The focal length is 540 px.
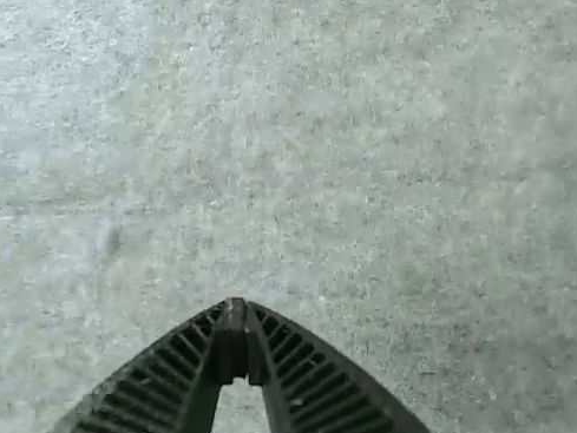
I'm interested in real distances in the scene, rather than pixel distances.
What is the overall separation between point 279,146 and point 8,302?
0.462ft

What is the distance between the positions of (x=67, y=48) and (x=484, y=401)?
26.7 cm

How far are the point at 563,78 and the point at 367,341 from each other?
0.477ft

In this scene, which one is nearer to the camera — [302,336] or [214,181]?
[302,336]

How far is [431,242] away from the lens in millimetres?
220

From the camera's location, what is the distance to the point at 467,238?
8.61 inches

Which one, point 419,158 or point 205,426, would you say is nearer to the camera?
point 205,426

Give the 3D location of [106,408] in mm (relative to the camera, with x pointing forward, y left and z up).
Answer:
(89, 30, -32)

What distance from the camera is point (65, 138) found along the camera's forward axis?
270 millimetres

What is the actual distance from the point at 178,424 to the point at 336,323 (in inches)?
5.13

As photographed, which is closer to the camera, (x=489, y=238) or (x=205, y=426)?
(x=205, y=426)

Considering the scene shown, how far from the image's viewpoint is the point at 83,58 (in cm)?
28.9

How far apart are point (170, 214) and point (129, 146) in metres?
0.045

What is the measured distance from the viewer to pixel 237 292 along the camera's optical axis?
223mm

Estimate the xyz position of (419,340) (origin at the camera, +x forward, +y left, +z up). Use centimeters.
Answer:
(20.6, -4.9, -4.7)

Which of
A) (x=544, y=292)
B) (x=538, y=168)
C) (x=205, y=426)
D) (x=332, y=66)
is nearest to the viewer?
(x=205, y=426)

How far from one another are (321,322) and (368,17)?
6.15 inches

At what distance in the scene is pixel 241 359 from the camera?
119mm

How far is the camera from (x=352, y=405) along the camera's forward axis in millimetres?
91

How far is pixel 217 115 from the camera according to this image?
0.858 ft

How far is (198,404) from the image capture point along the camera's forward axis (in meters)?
0.099

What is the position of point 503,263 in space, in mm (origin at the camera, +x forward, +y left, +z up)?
(213, -83, -18)

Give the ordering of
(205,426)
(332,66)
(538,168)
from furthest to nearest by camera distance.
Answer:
(332,66) > (538,168) > (205,426)
